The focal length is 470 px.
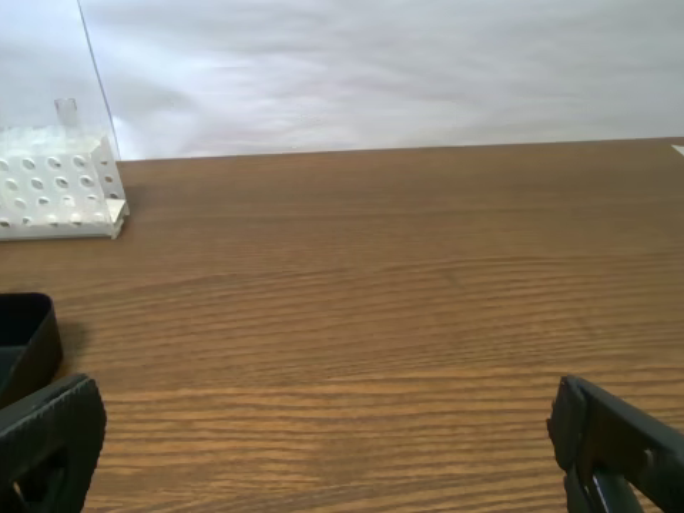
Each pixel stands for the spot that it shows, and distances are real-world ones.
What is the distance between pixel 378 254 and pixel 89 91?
15.74 inches

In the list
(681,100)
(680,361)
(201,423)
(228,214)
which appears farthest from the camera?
(681,100)

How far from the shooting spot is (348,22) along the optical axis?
1.727 ft

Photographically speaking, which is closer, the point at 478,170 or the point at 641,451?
the point at 641,451

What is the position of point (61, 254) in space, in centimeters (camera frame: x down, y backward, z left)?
(-0.2, -42.1, 26.0)

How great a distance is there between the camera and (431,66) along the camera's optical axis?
22.30 inches

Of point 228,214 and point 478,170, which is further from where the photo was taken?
point 478,170

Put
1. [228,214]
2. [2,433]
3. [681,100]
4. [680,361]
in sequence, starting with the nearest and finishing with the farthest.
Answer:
[2,433] → [680,361] → [228,214] → [681,100]

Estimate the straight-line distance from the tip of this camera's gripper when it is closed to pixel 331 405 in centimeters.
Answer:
19.9

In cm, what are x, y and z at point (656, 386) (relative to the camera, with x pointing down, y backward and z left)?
(8.3, -30.2, -20.0)

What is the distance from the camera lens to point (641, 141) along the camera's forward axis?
2.101 feet

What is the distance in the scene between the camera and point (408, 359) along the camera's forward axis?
1.050ft

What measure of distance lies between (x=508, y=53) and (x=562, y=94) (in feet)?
0.320

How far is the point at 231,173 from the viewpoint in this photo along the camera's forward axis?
1.840 feet

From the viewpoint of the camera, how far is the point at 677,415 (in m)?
0.285

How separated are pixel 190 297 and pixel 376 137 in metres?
0.347

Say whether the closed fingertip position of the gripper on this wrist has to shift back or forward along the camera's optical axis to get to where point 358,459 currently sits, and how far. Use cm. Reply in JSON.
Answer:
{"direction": "forward", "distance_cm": 16.0}

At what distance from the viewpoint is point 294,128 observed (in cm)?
59.4

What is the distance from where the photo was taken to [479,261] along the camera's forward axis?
1.356 feet

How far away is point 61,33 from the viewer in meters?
0.500

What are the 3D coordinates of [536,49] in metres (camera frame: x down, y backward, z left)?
(-0.248, -0.567, -0.232)

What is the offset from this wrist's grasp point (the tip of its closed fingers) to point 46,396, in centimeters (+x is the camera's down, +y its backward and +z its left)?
(-0.6, 1.6, 5.1)

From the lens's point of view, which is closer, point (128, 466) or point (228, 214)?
point (128, 466)

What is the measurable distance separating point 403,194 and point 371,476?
329 mm

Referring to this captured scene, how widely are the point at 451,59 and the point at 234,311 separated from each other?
1.331 feet

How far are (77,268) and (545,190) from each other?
1.580ft

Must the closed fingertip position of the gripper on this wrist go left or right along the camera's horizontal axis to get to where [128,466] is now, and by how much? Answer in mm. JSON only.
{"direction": "left", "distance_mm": 115}
